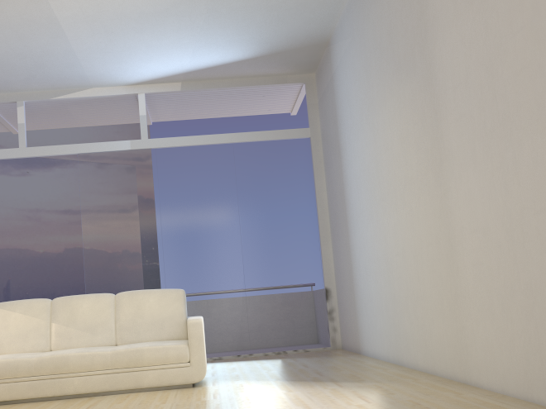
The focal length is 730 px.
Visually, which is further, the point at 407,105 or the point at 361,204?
the point at 361,204

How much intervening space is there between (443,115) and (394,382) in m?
1.89

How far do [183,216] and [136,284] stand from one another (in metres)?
1.04

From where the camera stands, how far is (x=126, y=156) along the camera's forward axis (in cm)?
935

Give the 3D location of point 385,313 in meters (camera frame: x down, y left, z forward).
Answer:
(1.01, -1.04, 6.77)

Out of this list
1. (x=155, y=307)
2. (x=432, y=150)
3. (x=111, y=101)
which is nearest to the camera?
(x=432, y=150)

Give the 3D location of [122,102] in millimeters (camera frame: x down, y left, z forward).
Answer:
(-1377, 2029, 9840)

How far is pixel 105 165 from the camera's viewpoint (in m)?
9.31

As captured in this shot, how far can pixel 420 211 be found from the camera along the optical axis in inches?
216

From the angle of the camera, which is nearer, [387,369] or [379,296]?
[387,369]

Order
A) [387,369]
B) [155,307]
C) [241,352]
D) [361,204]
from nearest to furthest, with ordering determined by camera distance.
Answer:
[387,369] → [155,307] → [361,204] → [241,352]

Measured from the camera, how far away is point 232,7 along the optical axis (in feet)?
24.1

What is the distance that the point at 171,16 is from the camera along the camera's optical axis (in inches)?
291

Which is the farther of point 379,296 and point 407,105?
point 379,296

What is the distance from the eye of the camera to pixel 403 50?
5637 mm

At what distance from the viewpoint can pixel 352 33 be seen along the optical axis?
7.34m

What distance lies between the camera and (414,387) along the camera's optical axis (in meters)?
4.82

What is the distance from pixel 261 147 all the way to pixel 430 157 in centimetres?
455

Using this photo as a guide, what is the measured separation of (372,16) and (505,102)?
2.85m

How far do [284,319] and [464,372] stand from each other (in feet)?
15.1

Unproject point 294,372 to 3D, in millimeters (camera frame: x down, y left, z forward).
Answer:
(1511, -197, 6568)

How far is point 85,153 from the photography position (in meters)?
9.31

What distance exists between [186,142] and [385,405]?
5.91 m
